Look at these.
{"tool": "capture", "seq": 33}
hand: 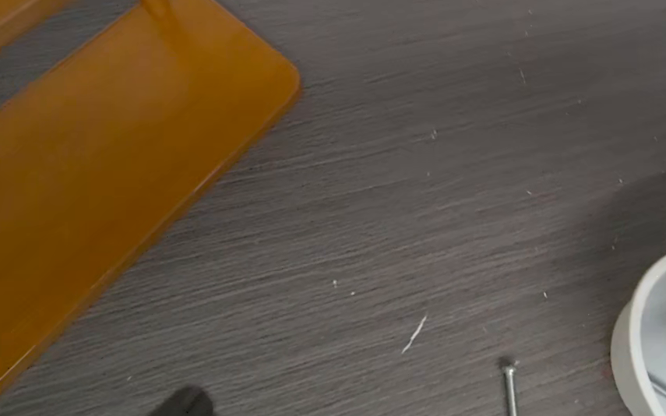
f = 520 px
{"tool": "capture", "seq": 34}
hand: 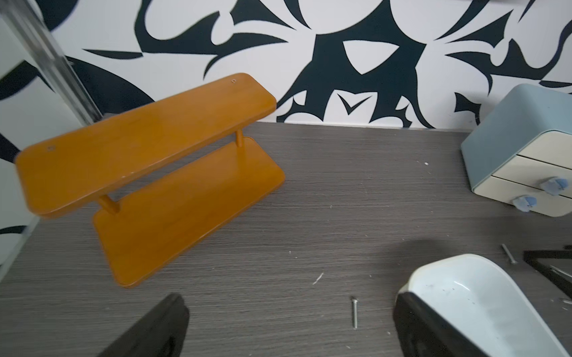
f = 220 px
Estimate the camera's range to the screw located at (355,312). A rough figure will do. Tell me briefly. Estimated at 317 millimetres.
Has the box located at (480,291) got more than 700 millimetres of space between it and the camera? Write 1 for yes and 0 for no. 0
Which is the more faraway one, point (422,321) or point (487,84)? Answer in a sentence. Point (487,84) is farther.
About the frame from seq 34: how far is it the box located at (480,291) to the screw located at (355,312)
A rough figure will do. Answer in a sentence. They're about 192 millimetres apart.
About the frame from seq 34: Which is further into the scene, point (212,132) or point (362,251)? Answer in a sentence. My answer is point (362,251).
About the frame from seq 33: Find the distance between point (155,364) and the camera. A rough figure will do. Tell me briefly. Somewhere near 336 millimetres.
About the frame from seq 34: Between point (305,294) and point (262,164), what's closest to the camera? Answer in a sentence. It looks like point (305,294) is nearer.
